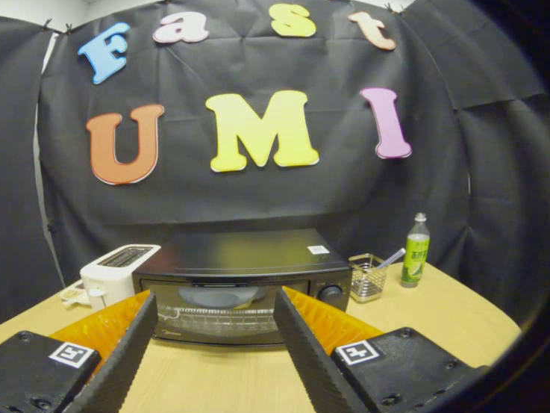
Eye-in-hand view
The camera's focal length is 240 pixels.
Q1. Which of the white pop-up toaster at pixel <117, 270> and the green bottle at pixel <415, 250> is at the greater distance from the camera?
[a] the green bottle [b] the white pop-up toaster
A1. [a] the green bottle

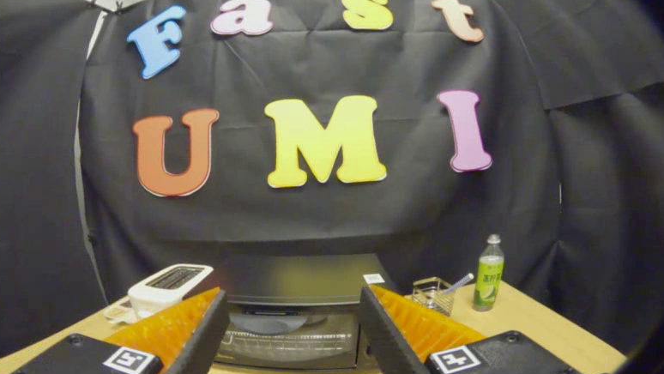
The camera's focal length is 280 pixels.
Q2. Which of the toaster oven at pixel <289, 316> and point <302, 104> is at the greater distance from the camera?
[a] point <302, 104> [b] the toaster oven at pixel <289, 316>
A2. [a] point <302, 104>

